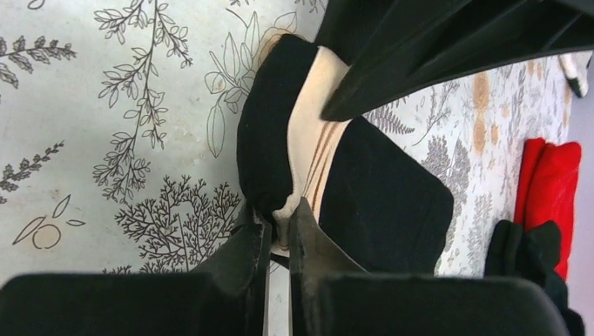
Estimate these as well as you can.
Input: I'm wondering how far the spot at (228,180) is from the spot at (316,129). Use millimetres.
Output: 42
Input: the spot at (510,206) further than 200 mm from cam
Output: yes
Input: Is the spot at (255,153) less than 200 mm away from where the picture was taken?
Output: yes
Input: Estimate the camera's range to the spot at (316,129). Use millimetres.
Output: 155
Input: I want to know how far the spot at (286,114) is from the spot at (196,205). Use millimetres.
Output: 49
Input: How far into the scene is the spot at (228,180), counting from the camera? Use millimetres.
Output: 154
